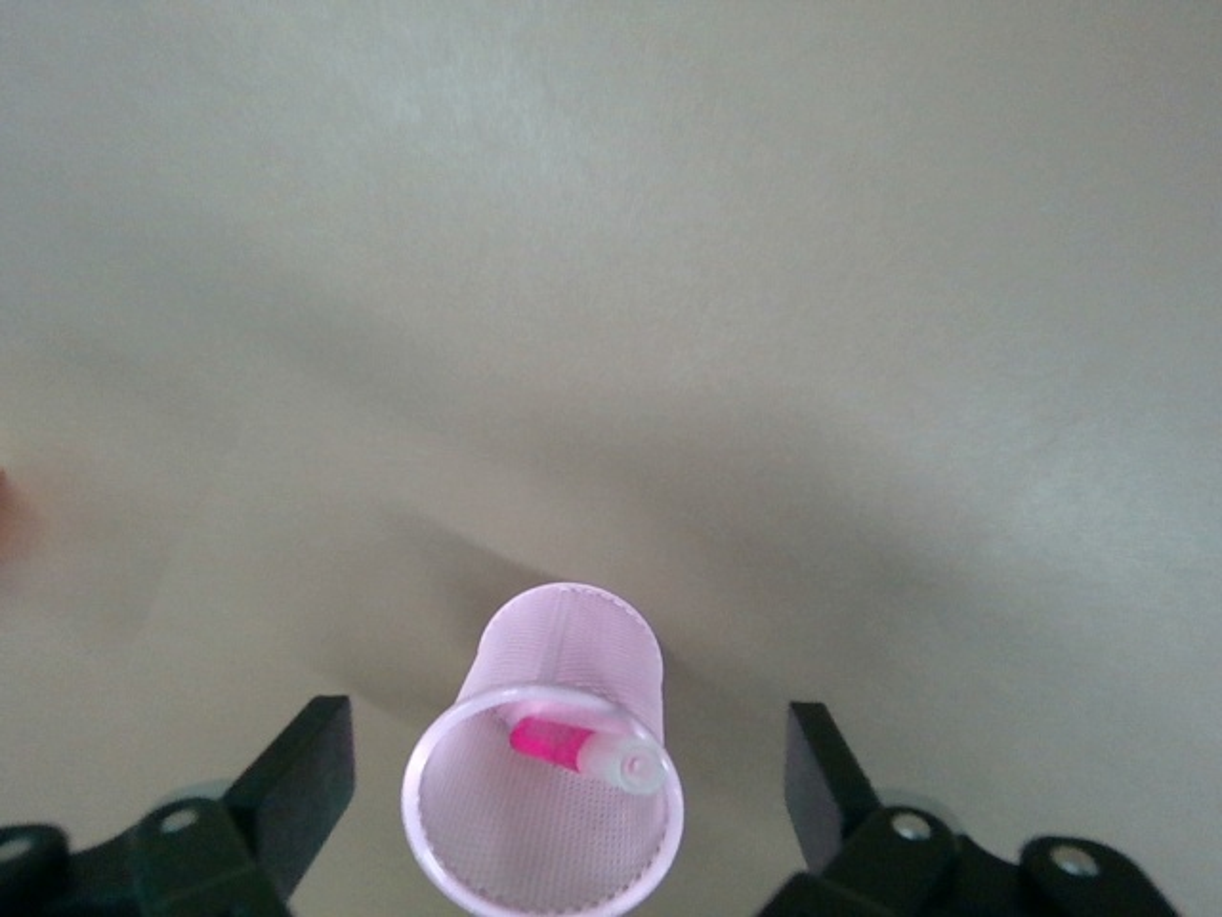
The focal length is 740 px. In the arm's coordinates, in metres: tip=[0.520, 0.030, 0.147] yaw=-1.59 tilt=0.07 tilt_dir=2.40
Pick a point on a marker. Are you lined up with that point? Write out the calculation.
Marker: pixel (558, 738)
Going straight down, the gripper lands at: (609, 564)
Offset right in the image ≈ -0.020 m
Offset up in the image ≈ -0.064 m
Image right, in the arm's axes = (cos(yaw), sin(yaw)) = (cos(-1.59), sin(-1.59)) = (-0.019, -1.000)
Image up, in the arm's axes = (-sin(yaw), cos(yaw)) = (1.000, -0.019)
Move = offset right × image right + offset up × image up = -0.020 × (-0.019, -1.000) + (-0.064) × (1.000, -0.019) = (-0.064, 0.021) m
New position = tip + move = (0.520, 0.030) + (-0.064, 0.021) = (0.456, 0.051) m
Length of the move = √((-0.064)² + 0.021²) = 0.067 m
Lined up (within 0.02 m)? 0.067 ≥ 0.02, so no
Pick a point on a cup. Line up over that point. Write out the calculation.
Cup: pixel (573, 640)
Going straight down, the gripper lands at: (609, 564)
Offset right in the image ≈ -0.010 m
Offset up in the image ≈ -0.014 m
Image right, in the arm's axes = (cos(yaw), sin(yaw)) = (cos(-1.59), sin(-1.59)) = (-0.019, -1.000)
Image up, in the arm's axes = (-sin(yaw), cos(yaw)) = (1.000, -0.019)
Move = offset right × image right + offset up × image up = -0.010 × (-0.019, -1.000) + (-0.014) × (1.000, -0.019) = (-0.014, 0.010) m
New position = tip + move = (0.520, 0.030) + (-0.014, 0.010) = (0.506, 0.040) m
Length of the move = √((-0.014)² + 0.010²) = 0.017 m
Lined up already (within 0.02 m)? 0.017 < 0.02, so yes
